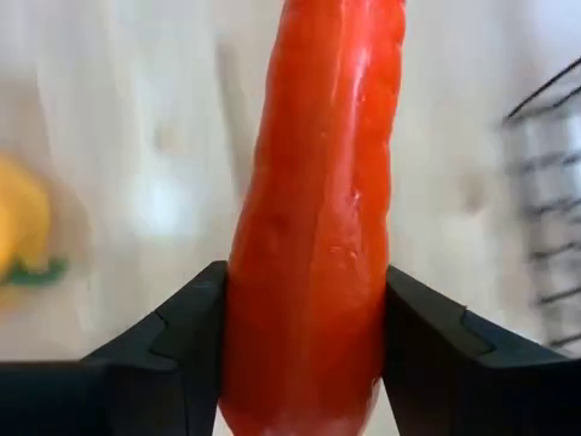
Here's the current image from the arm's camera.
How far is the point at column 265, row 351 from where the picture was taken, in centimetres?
8.1 cm
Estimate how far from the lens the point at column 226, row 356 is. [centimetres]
8.5 cm
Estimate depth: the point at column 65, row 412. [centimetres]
3.6 cm
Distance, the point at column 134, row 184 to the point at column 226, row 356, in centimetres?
13.3 cm
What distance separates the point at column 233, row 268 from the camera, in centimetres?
8.6 cm
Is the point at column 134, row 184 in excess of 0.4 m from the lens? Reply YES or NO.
NO
